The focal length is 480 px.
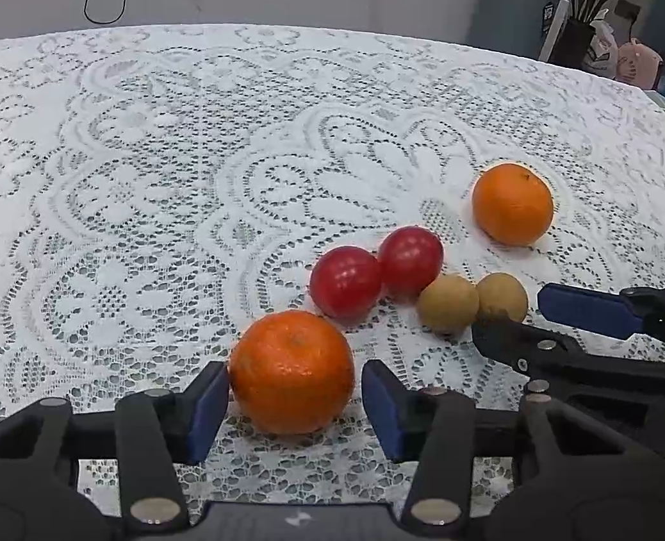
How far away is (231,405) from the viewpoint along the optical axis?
17.3 centimetres

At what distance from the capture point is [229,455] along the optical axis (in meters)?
0.16

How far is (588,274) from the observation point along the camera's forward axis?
26.0 cm

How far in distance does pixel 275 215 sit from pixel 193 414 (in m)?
0.15

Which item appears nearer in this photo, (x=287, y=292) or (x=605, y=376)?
(x=605, y=376)

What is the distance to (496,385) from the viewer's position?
199 mm

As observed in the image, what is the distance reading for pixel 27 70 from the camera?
1.038 feet

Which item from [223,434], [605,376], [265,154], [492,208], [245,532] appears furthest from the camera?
[265,154]

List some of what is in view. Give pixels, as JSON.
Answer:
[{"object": "white lace cloth", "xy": [103, 190]}]

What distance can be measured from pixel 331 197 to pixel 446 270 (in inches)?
2.95

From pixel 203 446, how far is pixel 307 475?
0.07 m

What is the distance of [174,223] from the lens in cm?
23.1

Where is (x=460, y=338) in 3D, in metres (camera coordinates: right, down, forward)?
(0.059, 0.031, 0.214)

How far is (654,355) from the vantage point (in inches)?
8.94

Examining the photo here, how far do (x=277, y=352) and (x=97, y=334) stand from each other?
3.35 inches

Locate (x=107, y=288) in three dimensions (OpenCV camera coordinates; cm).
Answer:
(-10.0, 0.8, 19.8)

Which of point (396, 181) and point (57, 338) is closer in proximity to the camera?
point (57, 338)

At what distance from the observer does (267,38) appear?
0.40 meters
